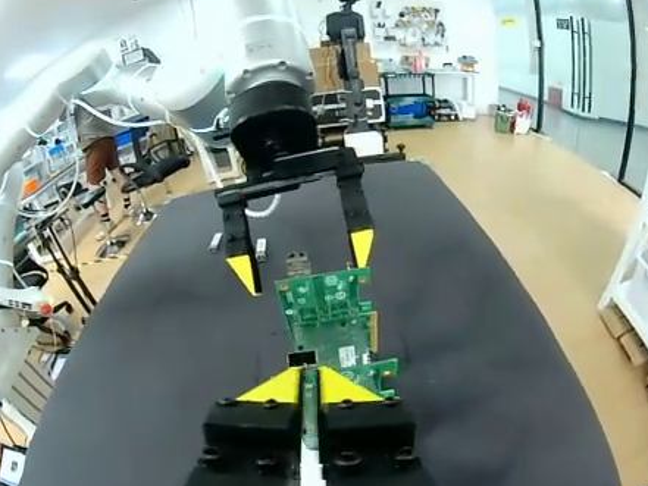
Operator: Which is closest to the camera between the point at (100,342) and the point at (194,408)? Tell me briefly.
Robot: The point at (194,408), by the look of it.
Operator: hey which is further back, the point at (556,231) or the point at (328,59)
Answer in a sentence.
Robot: The point at (328,59) is deeper.
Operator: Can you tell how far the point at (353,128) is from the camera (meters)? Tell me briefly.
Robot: Estimated at 2.50 m.
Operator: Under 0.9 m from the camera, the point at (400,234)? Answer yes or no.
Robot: yes
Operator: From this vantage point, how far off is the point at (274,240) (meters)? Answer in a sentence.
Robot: The camera is 0.53 m from the point at (274,240).
